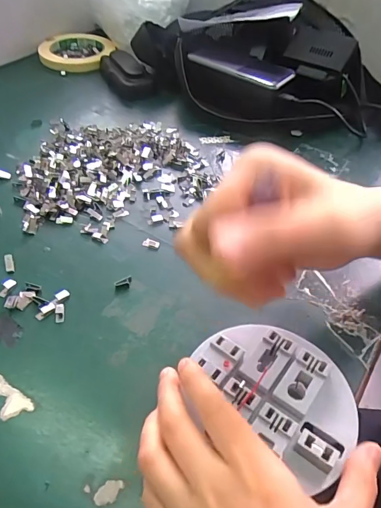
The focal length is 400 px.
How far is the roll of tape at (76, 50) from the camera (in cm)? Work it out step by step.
Endpoints: (37, 48), (116, 48)
Physical size ~ 11.6 cm
Apparent size = 116 - 37 = 79 px
Depth = focal length * physical size / apparent size = 400 * 11.6 / 79 = 58.7 cm
